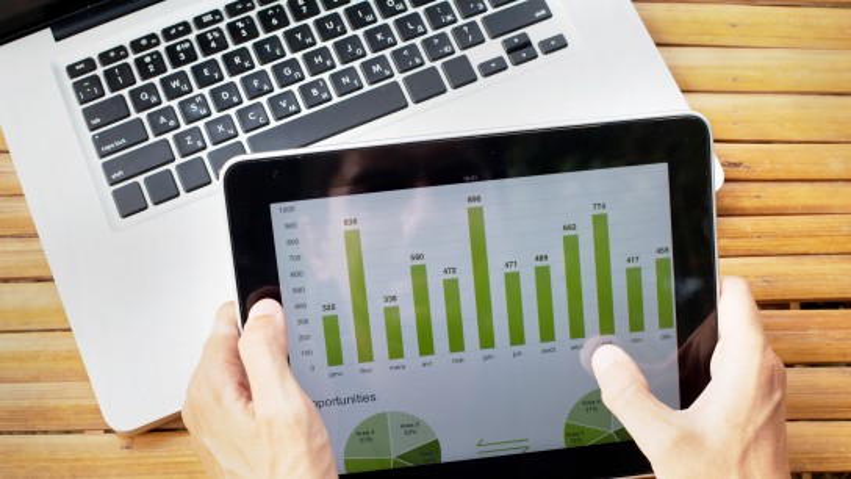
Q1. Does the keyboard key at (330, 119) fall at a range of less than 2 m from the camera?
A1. Yes

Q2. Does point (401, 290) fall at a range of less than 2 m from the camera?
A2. Yes

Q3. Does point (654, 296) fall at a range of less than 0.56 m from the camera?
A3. No

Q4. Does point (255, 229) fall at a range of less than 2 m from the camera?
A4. Yes

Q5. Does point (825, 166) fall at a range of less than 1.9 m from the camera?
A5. Yes

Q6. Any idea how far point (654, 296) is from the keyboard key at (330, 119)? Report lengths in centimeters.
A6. Estimated: 20.8 cm.

